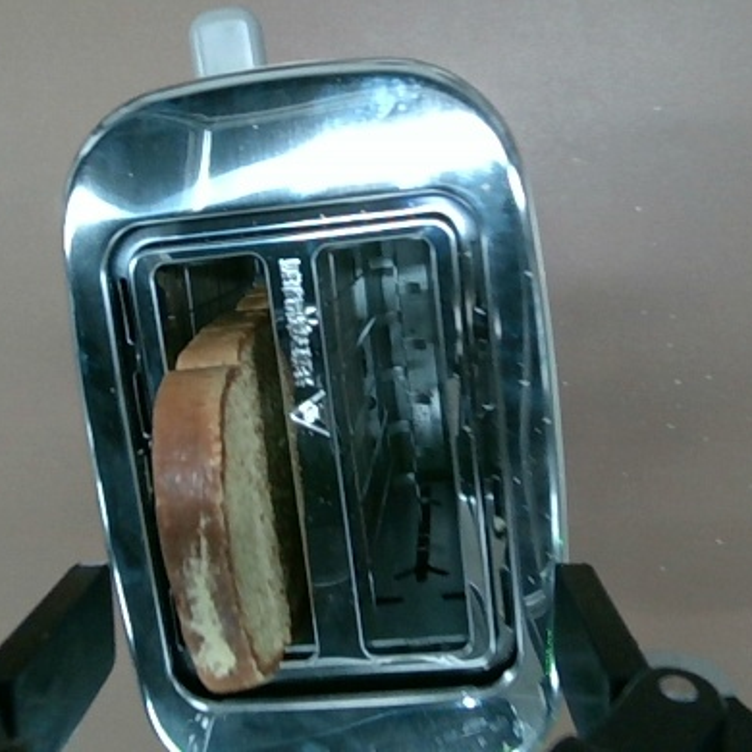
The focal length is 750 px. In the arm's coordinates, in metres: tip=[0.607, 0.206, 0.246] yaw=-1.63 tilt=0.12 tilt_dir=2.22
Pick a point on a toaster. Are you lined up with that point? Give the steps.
Toaster: at (340, 145)
Where the gripper would land: (374, 442)
Error right in the picture ≈ -0.008 m
Error up in the picture ≈ 0.097 m
Picture right, in the arm's axes = (cos(yaw), sin(yaw)) = (cos(-1.63), sin(-1.63)) = (-0.059, -0.998)
Picture up, in the arm's axes = (-sin(yaw), cos(yaw)) = (0.998, -0.059)
Move = error right × picture right + error up × picture up = -0.008 × (-0.059, -0.998) + 0.097 × (0.998, -0.059) = (0.097, 0.002) m
New position = tip + move = (0.607, 0.206) + (0.097, 0.002) = (0.704, 0.208) m
Distance to move = √(0.097² + 0.002²) = 0.097 m
Lined up (within 0.02 m)? 0.097 ≥ 0.02, so no
